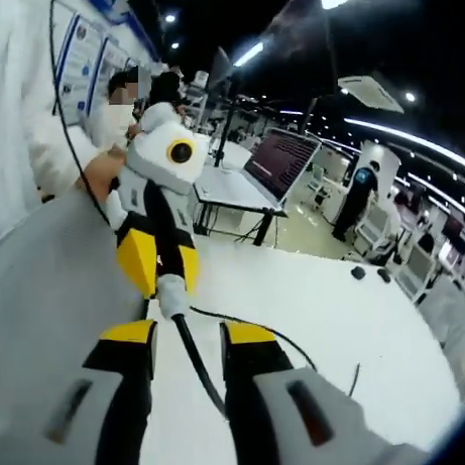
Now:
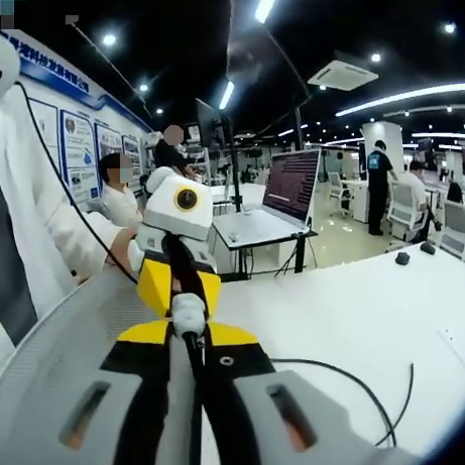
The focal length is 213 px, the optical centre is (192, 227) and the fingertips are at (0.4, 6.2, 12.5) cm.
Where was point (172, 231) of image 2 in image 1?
[156, 180]
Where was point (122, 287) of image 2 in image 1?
[87, 216]
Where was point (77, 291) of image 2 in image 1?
[39, 210]
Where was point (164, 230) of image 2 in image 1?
[147, 178]
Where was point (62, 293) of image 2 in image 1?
[24, 208]
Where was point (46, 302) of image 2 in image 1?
[7, 216]
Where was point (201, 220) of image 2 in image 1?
[188, 176]
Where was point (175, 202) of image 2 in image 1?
[167, 152]
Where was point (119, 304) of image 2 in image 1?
[79, 232]
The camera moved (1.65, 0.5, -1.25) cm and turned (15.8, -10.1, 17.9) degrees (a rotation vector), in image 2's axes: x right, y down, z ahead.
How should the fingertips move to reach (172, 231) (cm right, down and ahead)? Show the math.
In image 1: (156, 180)
Lens distortion: too large to triangulate
Depth by eye ≈ 24.1 cm
Right of the camera = (x - centre x) · depth / focal length = (172 - 192) · 24.1 / 213 = -2.3 cm
Down from the camera = (y - centre y) · depth / focal length = (231 - 227) · 24.1 / 213 = 0.5 cm
Offset = (right, down, depth) - fingertips = (-2.3, 0.5, 24.1) - (0.4, 6.2, 12.5) = (-2.7, -5.7, 11.6) cm
Between the fingers? no
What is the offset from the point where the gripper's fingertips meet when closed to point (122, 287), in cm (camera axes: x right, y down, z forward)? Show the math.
In image 1: (87, 216)
Lens distortion: too large to triangulate
Depth by eye ≈ 29.1 cm
Right of the camera ≈ -10.2 cm
Down from the camera ≈ 8.8 cm
Offset = (right, down, depth) - fingertips = (-10.2, 8.8, 29.1) - (0.4, 6.2, 12.5) = (-10.6, 2.6, 16.6) cm
Between the fingers? no
